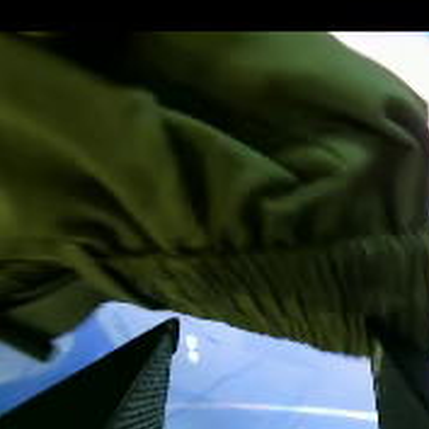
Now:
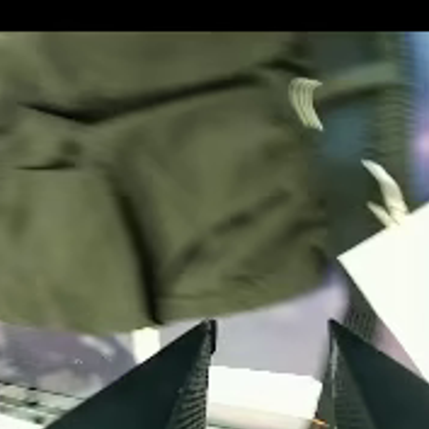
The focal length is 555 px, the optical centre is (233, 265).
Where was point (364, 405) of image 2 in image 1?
on the gripper
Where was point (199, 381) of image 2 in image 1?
on the gripper
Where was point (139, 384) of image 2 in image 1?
on the gripper
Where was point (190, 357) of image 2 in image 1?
on the gripper
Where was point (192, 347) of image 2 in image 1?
on the gripper
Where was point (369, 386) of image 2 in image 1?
on the gripper
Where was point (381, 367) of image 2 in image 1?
on the gripper
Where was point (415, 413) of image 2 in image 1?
on the gripper
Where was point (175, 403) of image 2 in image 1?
on the gripper
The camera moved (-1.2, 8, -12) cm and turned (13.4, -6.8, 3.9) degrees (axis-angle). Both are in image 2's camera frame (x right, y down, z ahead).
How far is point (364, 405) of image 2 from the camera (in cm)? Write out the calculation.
Match in image 1: it moves with the camera, so can't triangulate
Depth ≈ 13.4 cm
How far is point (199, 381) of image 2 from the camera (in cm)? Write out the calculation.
Match in image 1: it moves with the camera, so can't triangulate
Depth ≈ 14.7 cm
